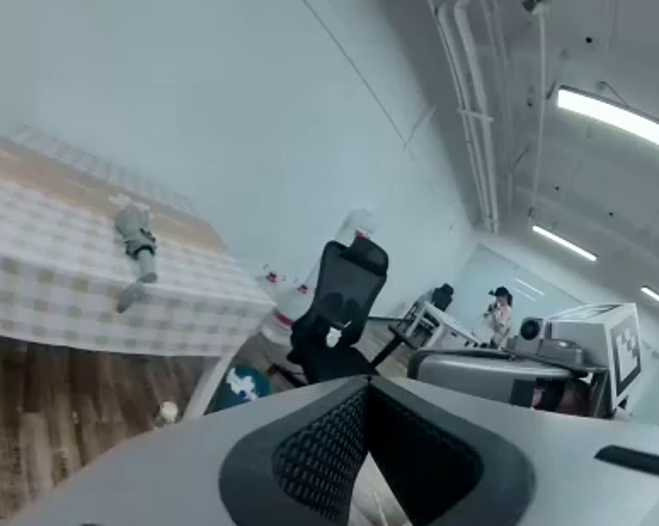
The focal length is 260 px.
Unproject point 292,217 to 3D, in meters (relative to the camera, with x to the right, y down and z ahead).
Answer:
(-0.246, -0.296, 1.652)

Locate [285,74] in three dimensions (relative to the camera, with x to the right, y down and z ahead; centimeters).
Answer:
(-26.1, -99.0, 116.7)

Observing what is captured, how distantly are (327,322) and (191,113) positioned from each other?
46.33 inches

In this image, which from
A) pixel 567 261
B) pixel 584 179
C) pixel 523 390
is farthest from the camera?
pixel 567 261

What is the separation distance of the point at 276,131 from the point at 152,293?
113.4 centimetres

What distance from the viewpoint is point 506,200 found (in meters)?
3.029

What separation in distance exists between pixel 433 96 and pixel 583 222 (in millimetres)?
2638

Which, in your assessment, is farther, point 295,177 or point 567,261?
point 567,261

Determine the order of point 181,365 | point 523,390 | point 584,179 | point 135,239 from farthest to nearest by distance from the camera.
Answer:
point 584,179 → point 181,365 → point 135,239 → point 523,390

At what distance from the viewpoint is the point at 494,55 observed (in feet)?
4.532

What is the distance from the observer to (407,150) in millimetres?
1959

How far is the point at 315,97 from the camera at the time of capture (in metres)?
1.334

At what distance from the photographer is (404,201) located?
224.3 cm

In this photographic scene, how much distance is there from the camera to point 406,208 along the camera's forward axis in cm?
230.4

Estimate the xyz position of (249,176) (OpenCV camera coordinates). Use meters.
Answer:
(-0.449, -0.473, 1.363)

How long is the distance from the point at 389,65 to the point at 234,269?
5.499 feet

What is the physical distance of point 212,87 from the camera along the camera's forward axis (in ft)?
3.348

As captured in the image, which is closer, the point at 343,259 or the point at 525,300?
the point at 343,259

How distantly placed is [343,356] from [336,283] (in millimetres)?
394

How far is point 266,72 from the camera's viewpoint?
43.77 inches

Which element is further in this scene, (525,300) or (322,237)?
(525,300)

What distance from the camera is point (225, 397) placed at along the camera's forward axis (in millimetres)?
1027

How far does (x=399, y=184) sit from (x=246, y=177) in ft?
4.298
